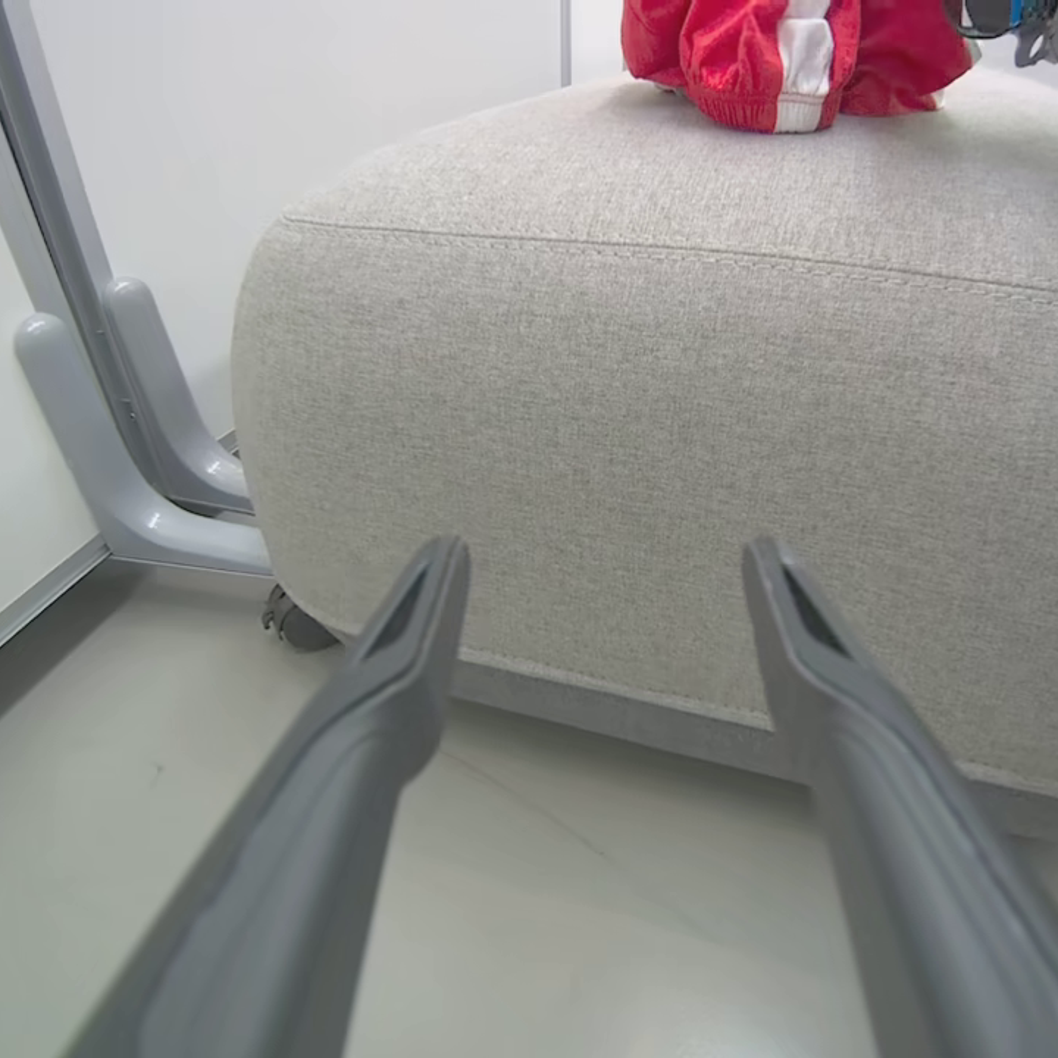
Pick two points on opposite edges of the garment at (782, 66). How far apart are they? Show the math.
True size ≈ 16.5 cm
Opposite edges: (628, 66), (970, 66)
Size in pixels = 970 - 628 = 342 px
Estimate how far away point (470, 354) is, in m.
0.298
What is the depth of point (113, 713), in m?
0.503
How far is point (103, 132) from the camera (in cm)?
49.4
